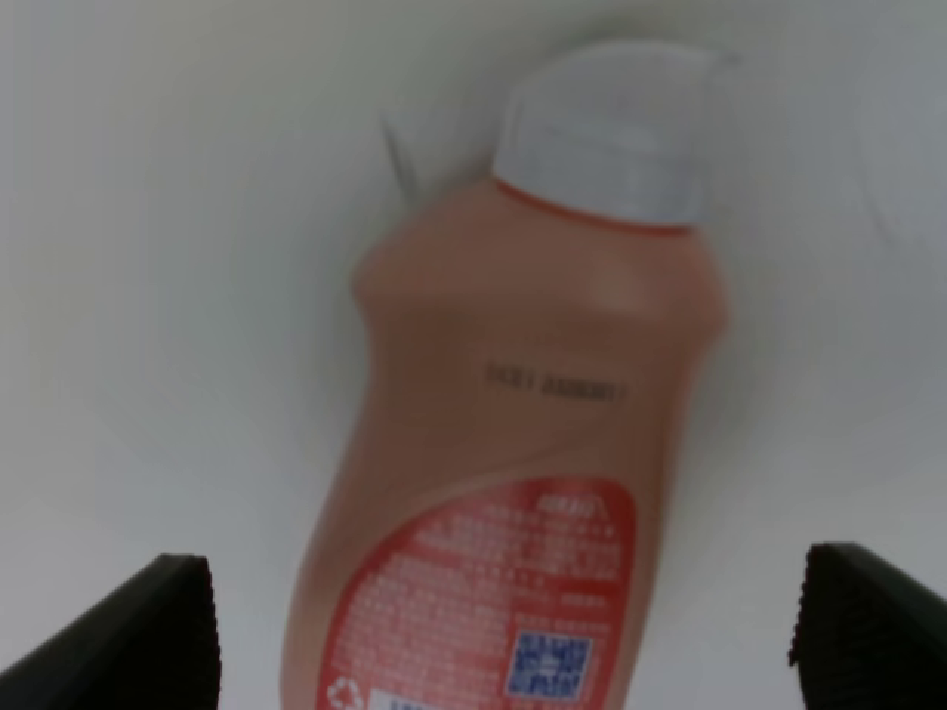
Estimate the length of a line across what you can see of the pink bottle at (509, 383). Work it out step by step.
True size ≈ 4.4 cm
Edge pixels: (372, 357), (681, 417)
Size in pixels = √((681 - 372)² + (417 - 357)²) = 315 px
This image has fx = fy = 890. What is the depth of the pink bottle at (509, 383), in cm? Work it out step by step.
Depth = focal length · true size / size in pixels = 890 · 4.4 / 315 = 12.4 cm
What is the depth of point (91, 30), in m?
0.14
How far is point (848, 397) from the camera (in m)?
0.15
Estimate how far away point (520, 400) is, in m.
0.12
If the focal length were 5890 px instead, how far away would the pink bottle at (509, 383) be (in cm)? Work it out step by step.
Depth = focal length · true size / size in pixels = 5890 · 4.4 / 315 = 82.3 cm
